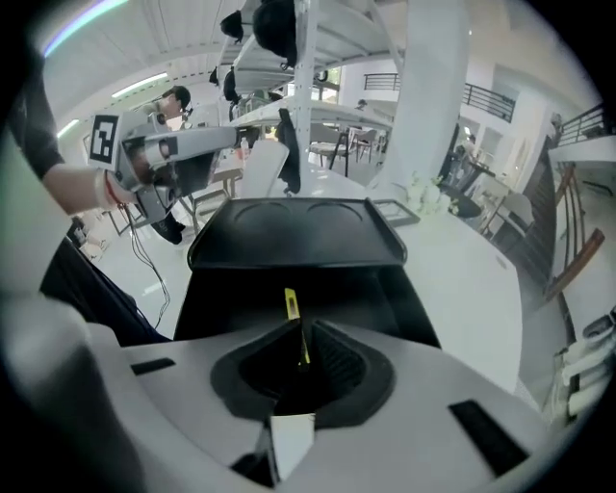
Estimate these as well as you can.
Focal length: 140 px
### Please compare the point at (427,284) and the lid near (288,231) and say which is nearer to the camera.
The lid near (288,231).

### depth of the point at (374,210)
8.4 inches.

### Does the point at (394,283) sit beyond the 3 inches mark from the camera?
Yes.

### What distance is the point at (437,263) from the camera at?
9.8 inches.

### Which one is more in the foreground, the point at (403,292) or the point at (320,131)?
The point at (403,292).

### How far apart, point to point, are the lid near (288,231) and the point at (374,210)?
5.5 inches.

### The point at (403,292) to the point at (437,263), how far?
7.4 inches.

